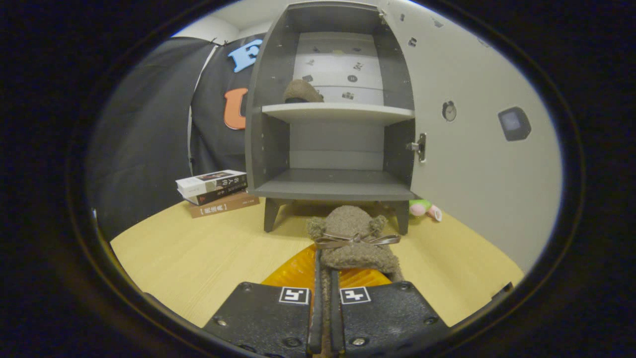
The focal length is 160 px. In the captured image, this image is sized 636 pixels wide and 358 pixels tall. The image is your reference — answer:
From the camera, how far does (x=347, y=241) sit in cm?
11.4

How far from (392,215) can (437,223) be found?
0.158m

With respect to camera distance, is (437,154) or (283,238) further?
(283,238)

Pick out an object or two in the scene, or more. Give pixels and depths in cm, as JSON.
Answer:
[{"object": "teddy bear", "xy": [354, 238], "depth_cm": 11.8}, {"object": "grey shoe cabinet", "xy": [332, 186], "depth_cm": 37.0}, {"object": "light wooden table", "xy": [198, 254], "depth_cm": 23.3}]

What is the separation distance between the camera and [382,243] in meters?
0.115

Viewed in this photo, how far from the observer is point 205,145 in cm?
73.4

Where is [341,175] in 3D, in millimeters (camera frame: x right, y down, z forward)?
(54, -16, 472)

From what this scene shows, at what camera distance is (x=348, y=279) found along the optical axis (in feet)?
0.280

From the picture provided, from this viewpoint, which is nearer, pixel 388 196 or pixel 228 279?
pixel 228 279

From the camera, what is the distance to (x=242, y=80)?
2.114 feet

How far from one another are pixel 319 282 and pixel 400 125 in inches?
16.94

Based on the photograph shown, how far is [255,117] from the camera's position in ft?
0.978

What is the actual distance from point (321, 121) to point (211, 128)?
2.273ft

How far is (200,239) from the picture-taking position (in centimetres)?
28.9

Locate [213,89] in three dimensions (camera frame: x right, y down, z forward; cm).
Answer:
(-66.7, -63.8, 63.8)

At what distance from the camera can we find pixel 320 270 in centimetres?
9.4

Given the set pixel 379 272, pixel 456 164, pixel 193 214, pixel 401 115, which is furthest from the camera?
pixel 193 214

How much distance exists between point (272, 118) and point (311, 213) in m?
0.340
